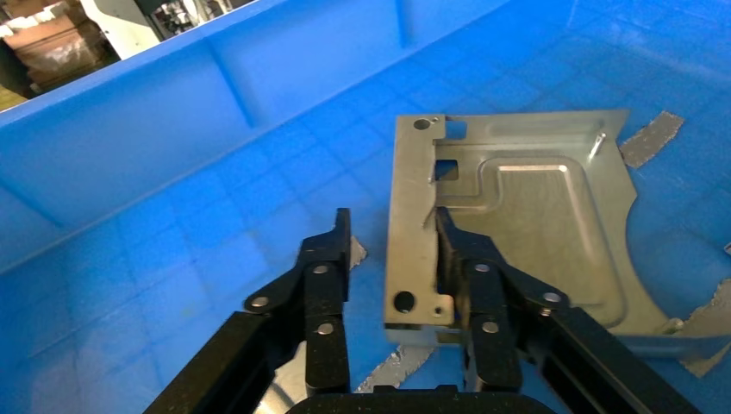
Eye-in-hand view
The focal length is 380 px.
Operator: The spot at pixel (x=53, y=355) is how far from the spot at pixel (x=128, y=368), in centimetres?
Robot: 5.7 cm
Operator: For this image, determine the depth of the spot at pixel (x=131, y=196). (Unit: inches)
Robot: 11.6 in
